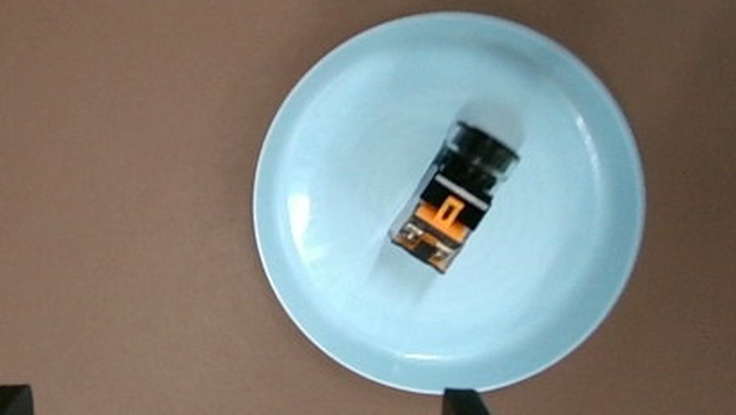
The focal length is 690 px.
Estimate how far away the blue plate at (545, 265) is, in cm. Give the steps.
Real span ≈ 18.7 cm
Opposite edges: (254, 203), (644, 203)
Span in the image = 644 − 254 = 390 px
Depth = focal length × real span ÷ span in the image = 690 × 18.7 ÷ 390 = 33.1 cm
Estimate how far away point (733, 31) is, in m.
0.332
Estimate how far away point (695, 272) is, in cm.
34.3
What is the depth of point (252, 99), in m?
0.359
